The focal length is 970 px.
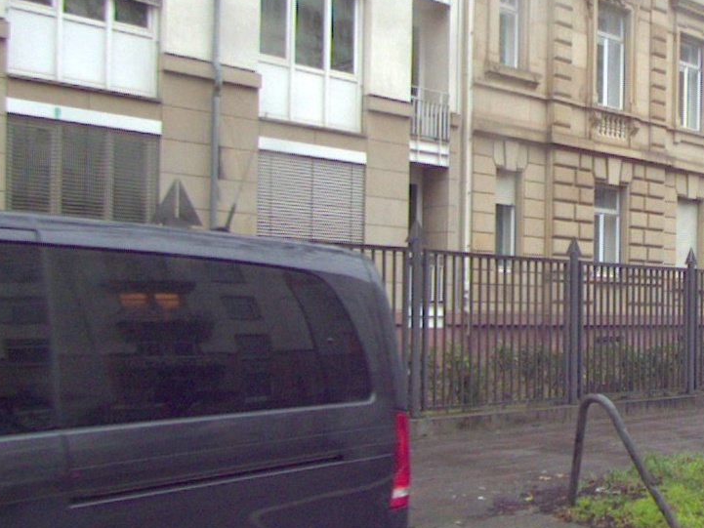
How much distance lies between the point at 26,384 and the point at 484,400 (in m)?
8.35

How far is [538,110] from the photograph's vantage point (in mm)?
19786

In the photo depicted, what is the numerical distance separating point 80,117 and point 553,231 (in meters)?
9.67

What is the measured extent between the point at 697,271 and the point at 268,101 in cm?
743

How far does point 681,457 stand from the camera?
8099 mm

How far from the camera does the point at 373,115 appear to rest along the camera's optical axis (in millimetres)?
17354

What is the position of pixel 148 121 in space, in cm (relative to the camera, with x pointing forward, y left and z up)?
(1495, 289, 200)

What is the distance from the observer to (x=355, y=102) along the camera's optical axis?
17.4m

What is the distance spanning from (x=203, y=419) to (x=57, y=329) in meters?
0.52

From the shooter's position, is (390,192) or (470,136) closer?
(390,192)

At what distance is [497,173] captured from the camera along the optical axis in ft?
63.3

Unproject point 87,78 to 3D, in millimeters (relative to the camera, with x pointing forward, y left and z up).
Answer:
(14673, 3662, 2517)

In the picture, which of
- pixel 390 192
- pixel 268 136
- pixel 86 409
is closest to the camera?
pixel 86 409

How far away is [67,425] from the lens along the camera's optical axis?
2.98 meters

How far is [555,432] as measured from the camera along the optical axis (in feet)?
34.2

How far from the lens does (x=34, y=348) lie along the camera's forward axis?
2992mm

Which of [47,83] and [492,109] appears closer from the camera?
[47,83]

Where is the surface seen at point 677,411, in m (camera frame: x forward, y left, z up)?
(12.37, -4.32, -1.89)

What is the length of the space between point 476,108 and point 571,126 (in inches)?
103

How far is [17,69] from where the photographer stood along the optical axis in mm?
14110

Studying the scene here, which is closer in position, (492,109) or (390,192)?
(390,192)

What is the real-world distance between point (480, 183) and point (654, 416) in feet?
25.6

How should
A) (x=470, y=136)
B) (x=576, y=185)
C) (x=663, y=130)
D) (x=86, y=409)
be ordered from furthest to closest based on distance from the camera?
(x=663, y=130)
(x=576, y=185)
(x=470, y=136)
(x=86, y=409)
